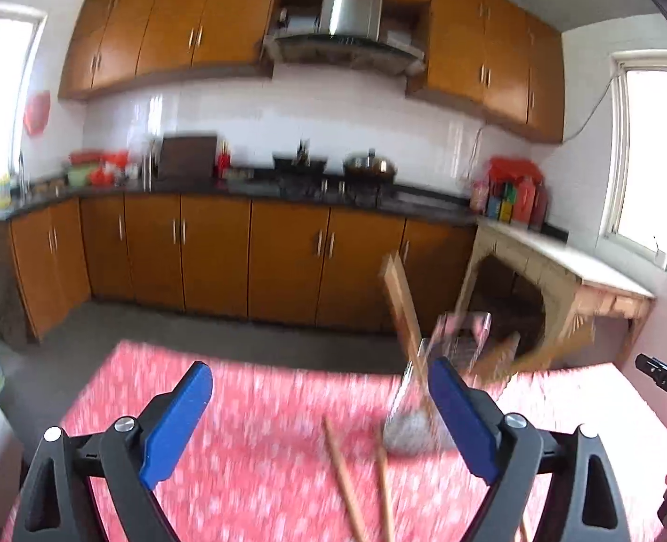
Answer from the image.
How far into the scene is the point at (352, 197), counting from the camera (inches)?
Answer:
I'd estimate 57.2 in.
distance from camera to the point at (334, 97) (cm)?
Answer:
About 164.1 cm.
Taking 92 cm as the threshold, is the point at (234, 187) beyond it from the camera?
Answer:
Yep.
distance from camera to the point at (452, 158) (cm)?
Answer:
Its depth is about 181.8 cm.
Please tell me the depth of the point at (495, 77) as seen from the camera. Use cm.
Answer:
Somewhere near 126.9 cm.
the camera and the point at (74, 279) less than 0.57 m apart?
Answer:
Nope.
